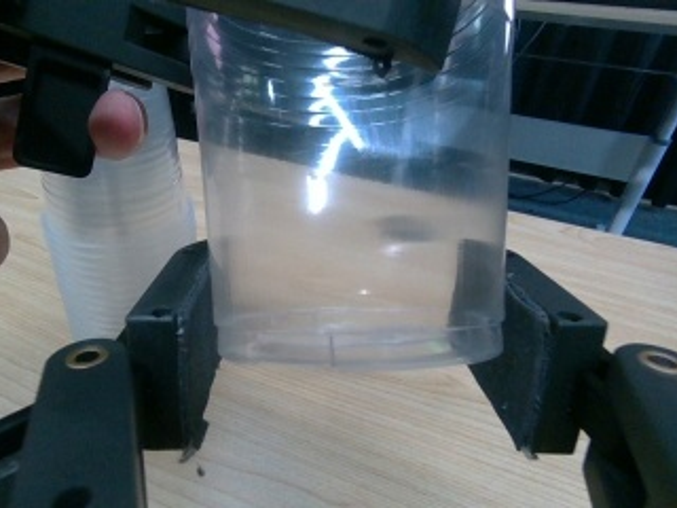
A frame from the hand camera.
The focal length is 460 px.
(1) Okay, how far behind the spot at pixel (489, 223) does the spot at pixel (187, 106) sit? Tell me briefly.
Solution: Just about 140 cm.
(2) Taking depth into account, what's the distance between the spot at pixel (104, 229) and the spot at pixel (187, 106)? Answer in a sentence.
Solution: It's about 143 cm.
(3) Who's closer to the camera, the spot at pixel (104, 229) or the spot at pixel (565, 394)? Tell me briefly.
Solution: Going with the spot at pixel (565, 394).
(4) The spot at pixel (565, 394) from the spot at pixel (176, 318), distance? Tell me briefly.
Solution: 6 cm or so.
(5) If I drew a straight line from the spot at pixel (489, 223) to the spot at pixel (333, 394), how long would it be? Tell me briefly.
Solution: Approximately 19 cm.
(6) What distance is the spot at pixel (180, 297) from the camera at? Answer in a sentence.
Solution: The depth is 7 cm.
